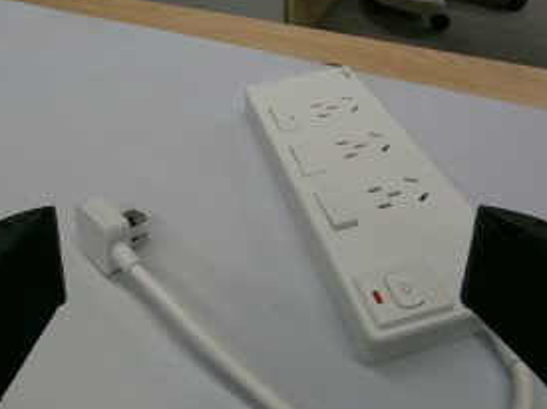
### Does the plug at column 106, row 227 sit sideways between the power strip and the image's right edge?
no

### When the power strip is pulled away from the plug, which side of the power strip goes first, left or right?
right

